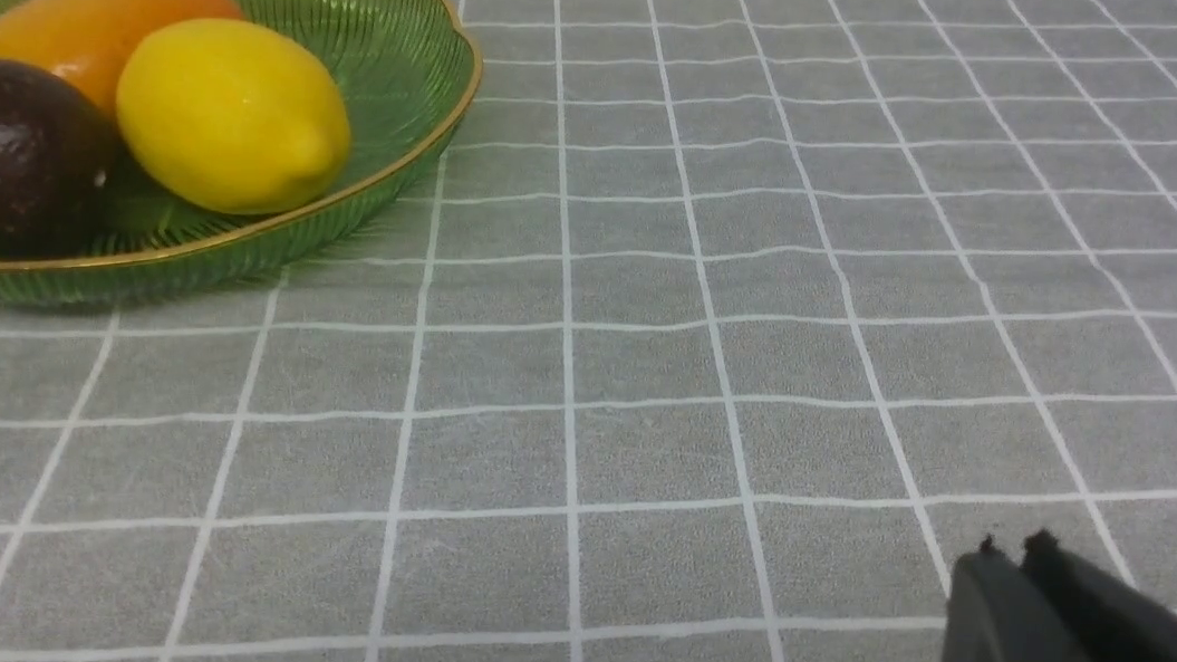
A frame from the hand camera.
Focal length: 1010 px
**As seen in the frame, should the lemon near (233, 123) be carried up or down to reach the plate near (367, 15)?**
up

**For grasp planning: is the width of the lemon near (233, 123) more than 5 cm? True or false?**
true

